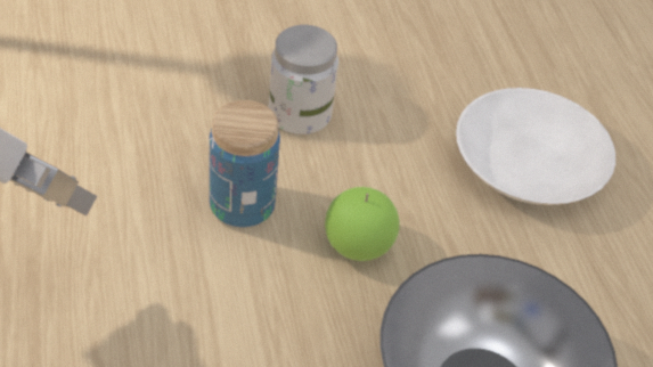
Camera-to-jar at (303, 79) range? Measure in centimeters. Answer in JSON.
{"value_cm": 95.9}

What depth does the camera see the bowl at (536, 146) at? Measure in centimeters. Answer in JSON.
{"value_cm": 103.4}

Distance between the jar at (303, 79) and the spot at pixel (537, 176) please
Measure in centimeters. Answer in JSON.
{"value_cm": 25.7}

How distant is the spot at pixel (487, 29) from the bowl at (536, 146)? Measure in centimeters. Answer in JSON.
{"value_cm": 19.3}

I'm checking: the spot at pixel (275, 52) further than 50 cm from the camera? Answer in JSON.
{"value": true}

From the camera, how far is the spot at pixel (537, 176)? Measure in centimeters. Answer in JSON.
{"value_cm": 100.6}

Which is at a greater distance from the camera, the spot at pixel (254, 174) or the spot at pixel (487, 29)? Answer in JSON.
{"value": "spot at pixel (487, 29)"}

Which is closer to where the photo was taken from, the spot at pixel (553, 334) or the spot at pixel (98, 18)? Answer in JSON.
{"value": "spot at pixel (553, 334)"}

